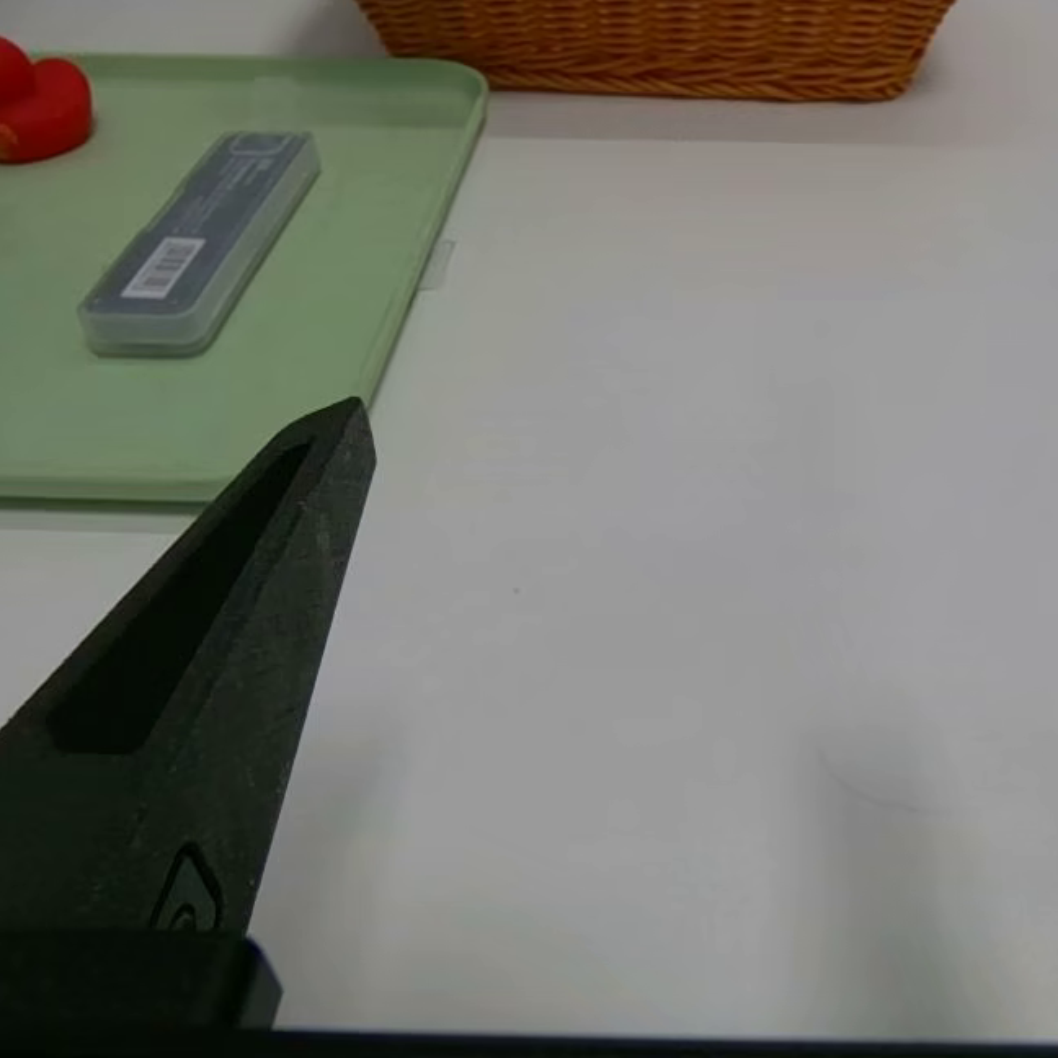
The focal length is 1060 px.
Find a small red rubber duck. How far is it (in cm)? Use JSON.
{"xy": [23, 97], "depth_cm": 38.2}
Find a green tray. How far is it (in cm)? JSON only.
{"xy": [0, 415], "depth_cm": 28.0}
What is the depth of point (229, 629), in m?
0.084
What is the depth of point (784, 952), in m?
0.185
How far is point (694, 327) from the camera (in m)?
0.319
